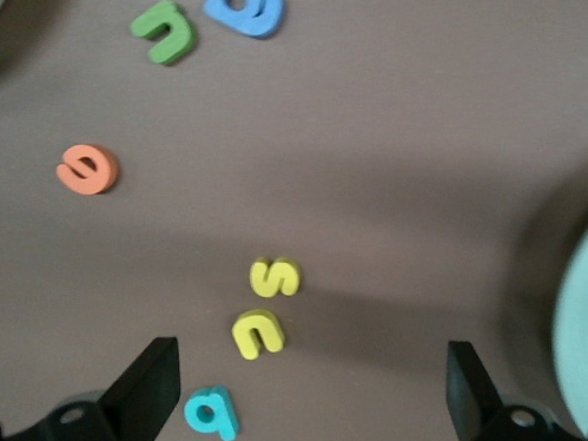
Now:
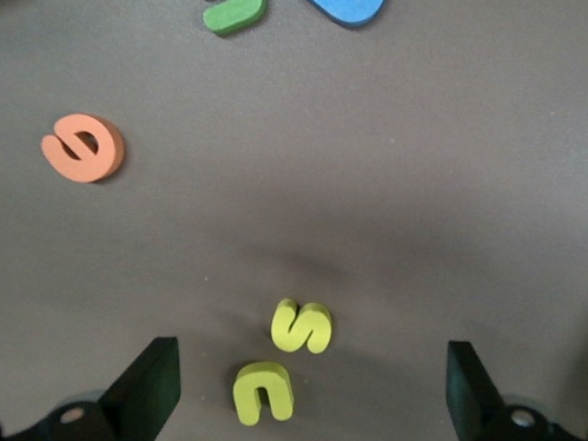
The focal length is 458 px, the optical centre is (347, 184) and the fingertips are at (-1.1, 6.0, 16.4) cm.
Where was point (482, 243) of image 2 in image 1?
[407, 188]
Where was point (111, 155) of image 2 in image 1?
[107, 170]
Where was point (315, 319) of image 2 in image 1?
[284, 269]
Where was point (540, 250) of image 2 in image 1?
[455, 189]
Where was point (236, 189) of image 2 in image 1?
[204, 180]
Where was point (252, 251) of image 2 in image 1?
[227, 225]
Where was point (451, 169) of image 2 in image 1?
[370, 132]
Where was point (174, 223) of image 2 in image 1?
[164, 214]
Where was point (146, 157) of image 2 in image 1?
[133, 167]
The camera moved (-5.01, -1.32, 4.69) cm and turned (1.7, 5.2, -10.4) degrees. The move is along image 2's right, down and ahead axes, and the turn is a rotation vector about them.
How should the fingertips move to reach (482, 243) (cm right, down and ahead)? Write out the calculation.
Match in image 1: (407, 188)
Lens distortion: small
Corrected for the turn = (407, 188) rotated by (-1.7, -5.2, 10.4) degrees = (362, 208)
Disparity in x = 362 - 482 = -120 px
Pixels from centre = 362 - 347 = 15 px
Depth = (focal length · move right - pixels from centre · move ahead) / disparity = (458 · (-5.01) - 15 · 4.69) / (-120) = (-2294.58 - 70.35) / (-120) = -2364.93 / (-120) = 19.7 cm
Right of the camera = (x - centre x) · depth / focal length = (482 - 347) · 19.7 / 458 = 5.8 cm
Down from the camera = (y - centre y) · depth / focal length = (243 - 184) · 19.7 / 458 = 2.5 cm
Offset = (right, down, depth) - fingertips = (5.8, 2.5, 19.7) - (-1.1, 6.0, 16.4) = (6.9, -3.5, 3.3) cm
Between the fingers? no
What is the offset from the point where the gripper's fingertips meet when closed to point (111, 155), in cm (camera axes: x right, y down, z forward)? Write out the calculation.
Match in image 1: (107, 170)
Lens distortion: small
Corrected for the turn = (107, 170) rotated by (-1.7, -5.2, 10.4) degrees = (58, 134)
Disparity in x = 58 - 111 = -53 px
Pixels from centre = 58 - 347 = -289 px
Depth = (focal length · move right - pixels from centre · move ahead) / disparity = (458 · (-5.01) - (-289) · 4.69) / (-53) = (-2294.58 - (-1355.41)) / (-53) = -939.17 / (-53) = 17.7 cm
Right of the camera = (x - centre x) · depth / focal length = (111 - 347) · 17.7 / 458 = -9.1 cm
Down from the camera = (y - centre y) · depth / focal length = (155 - 184) · 17.7 / 458 = -1.1 cm
Offset = (right, down, depth) - fingertips = (-9.1, -1.1, 17.7) - (-1.1, 6.0, 16.4) = (-8.0, -7.1, 1.3) cm
Between the fingers? no
